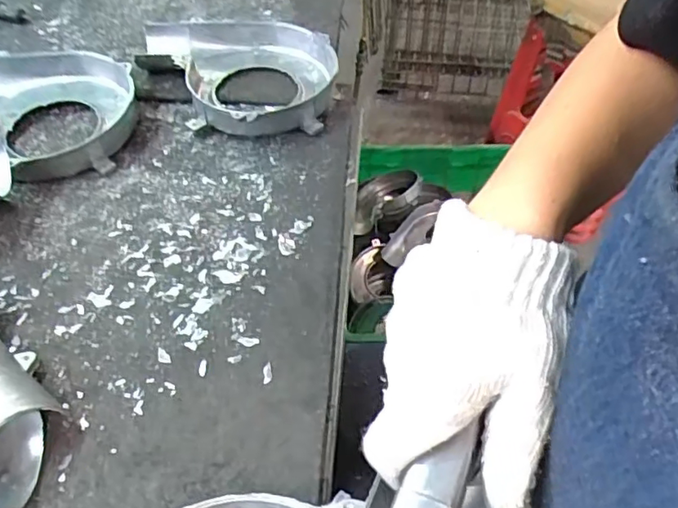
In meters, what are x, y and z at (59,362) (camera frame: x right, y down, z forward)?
(-0.176, 0.068, 0.359)

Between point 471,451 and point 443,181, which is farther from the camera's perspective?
point 443,181

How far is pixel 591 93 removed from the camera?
296 millimetres

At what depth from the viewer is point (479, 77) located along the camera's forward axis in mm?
1539

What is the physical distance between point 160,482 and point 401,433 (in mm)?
140

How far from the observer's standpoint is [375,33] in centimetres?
146.1

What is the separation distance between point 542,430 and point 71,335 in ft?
0.960

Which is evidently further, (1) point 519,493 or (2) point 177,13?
(2) point 177,13

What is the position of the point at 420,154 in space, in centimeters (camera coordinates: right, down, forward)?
(17.2, -21.0, 121.0)

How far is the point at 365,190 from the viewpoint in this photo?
4.039ft

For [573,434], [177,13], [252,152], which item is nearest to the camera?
[573,434]

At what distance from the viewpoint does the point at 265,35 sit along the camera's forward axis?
1.889 feet

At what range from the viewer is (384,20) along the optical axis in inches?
56.06

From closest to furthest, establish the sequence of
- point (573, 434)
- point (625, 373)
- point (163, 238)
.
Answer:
point (625, 373), point (573, 434), point (163, 238)

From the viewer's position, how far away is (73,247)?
0.428 m

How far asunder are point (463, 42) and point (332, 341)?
1.327 meters

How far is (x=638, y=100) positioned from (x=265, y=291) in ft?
0.831

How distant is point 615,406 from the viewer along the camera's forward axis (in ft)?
0.661

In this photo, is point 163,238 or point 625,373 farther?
point 163,238

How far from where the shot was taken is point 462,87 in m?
1.566

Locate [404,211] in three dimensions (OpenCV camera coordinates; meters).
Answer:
(0.134, -0.087, 1.166)

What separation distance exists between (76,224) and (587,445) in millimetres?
386

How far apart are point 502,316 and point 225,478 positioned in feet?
0.570
